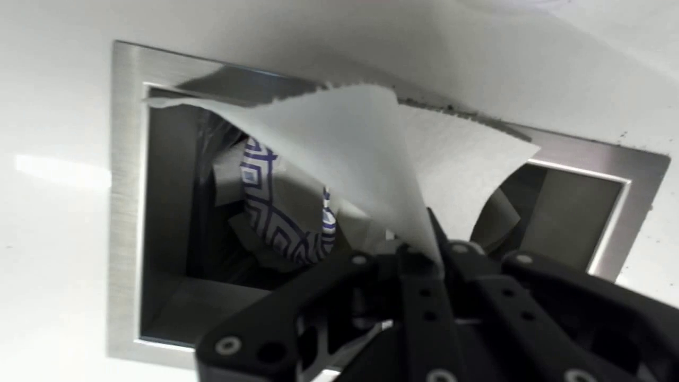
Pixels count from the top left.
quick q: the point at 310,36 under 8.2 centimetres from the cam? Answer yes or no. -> no
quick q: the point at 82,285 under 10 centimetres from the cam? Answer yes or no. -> no
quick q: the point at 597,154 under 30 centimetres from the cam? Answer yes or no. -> yes
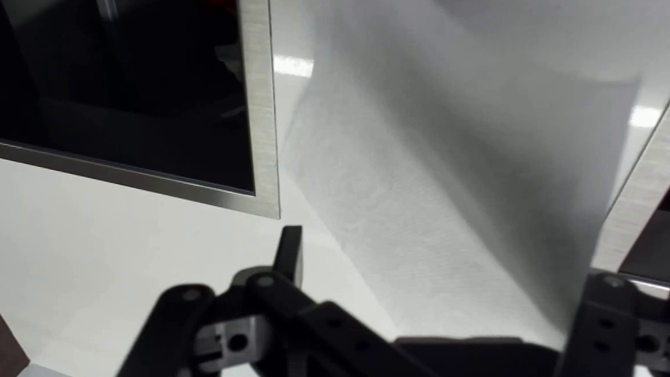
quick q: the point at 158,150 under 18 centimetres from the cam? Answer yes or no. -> no
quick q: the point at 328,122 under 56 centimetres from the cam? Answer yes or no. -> yes
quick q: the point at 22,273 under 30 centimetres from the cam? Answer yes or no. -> no
